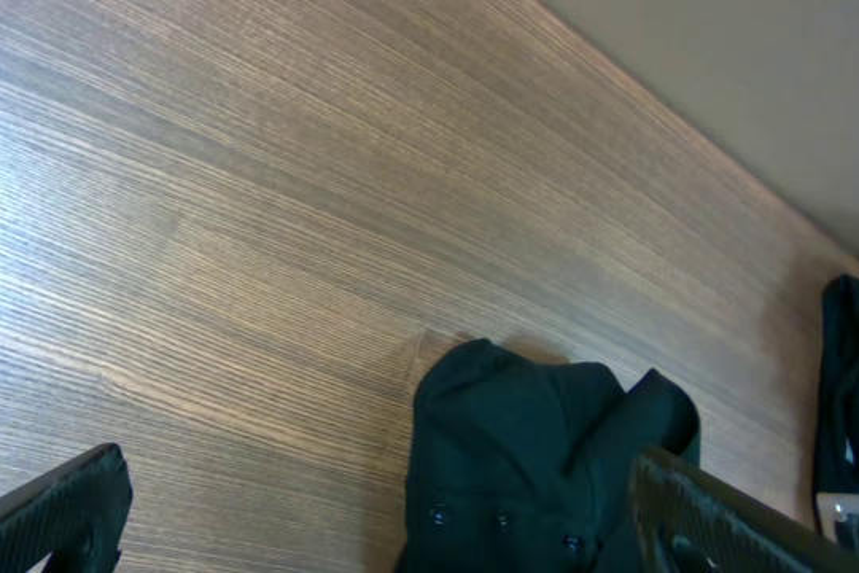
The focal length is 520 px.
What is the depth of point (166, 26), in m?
0.289
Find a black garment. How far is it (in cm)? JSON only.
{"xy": [856, 303], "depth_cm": 52.2}
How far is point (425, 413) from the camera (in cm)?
30.6
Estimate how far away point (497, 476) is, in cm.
29.9
